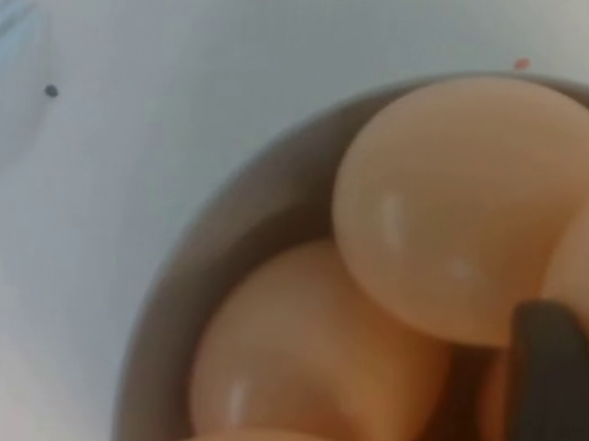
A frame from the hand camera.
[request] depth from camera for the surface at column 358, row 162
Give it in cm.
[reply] 15.1 cm
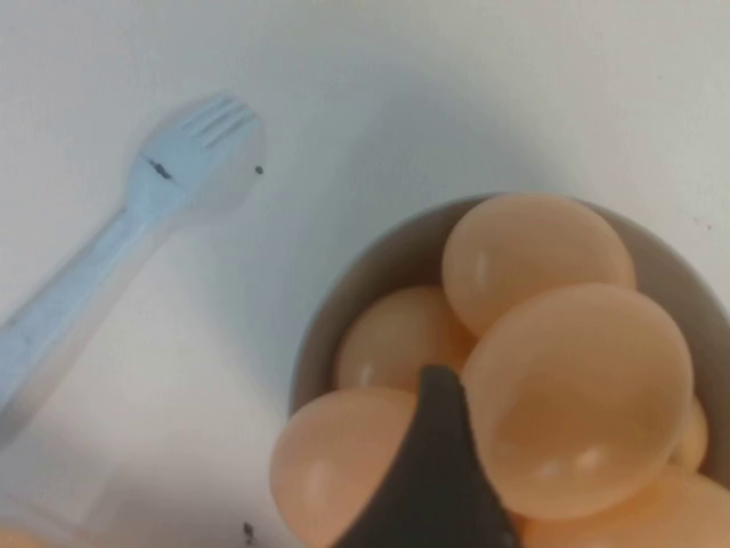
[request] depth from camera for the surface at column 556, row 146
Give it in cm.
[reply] 24.3 cm
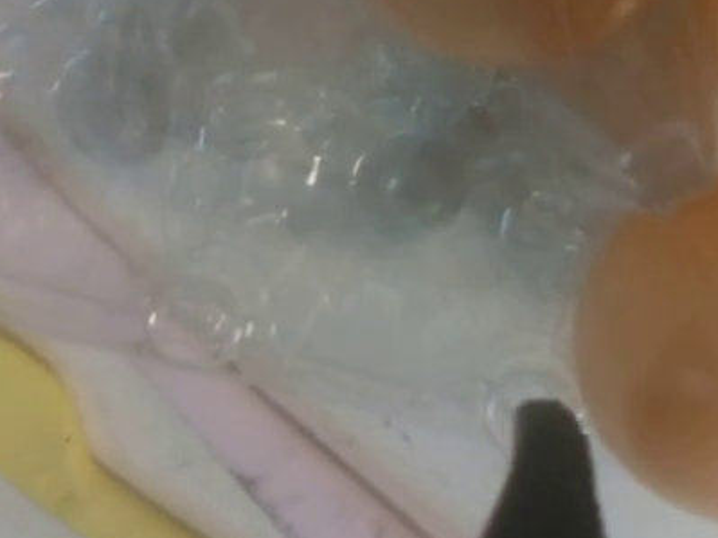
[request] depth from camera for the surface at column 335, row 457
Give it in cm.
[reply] 19.3 cm
